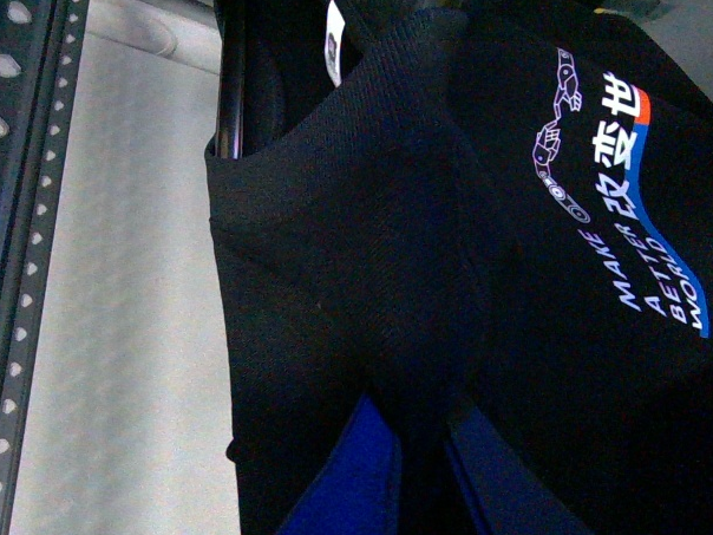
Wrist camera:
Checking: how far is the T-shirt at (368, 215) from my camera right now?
~8.0 cm
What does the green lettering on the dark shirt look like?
The lettering is white, not green.
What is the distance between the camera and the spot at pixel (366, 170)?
~8.0 cm
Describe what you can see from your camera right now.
The view is tilted and mostly filled by a person in a dark shirt with white Chinese characters and English words printed on it, beside a drawing of a robot arm. Something blue shows at the bottom. On the left is a pale grey surface next to a dark strip with a row of light spots.
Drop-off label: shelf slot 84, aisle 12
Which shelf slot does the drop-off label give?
The label gives shelf slot 84.
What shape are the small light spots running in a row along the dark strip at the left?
Round or oval
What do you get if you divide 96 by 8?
12
